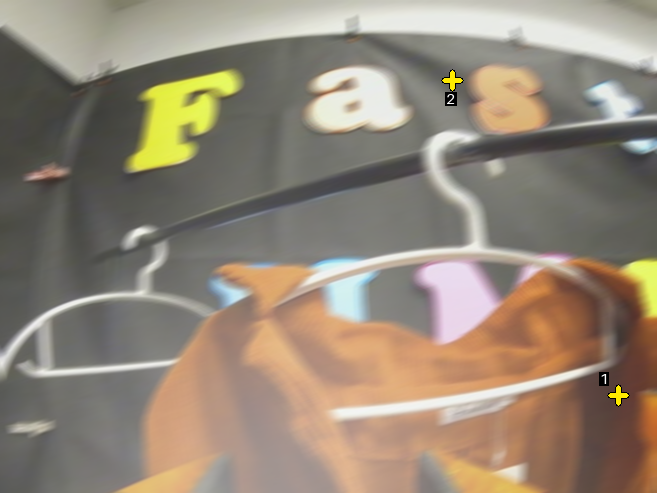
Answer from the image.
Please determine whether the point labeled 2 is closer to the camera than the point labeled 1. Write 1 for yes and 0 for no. 0
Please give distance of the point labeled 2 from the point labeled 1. 97.9 centimetres.
